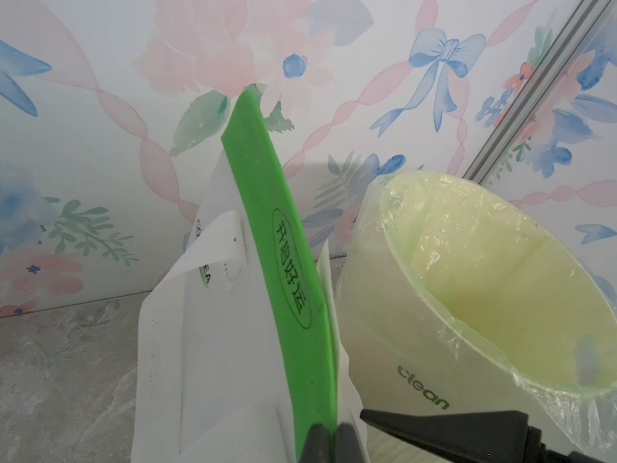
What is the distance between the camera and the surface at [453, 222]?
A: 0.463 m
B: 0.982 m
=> A: 0.463 m
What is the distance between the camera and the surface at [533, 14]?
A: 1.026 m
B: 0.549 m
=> B: 0.549 m
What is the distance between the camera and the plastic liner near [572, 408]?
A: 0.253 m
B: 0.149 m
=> A: 0.253 m
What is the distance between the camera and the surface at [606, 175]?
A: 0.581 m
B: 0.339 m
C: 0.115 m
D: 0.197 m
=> A: 0.581 m
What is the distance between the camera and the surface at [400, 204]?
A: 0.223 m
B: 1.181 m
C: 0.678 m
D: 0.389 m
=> D: 0.389 m
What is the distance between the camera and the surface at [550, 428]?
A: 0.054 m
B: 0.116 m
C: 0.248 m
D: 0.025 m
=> C: 0.248 m
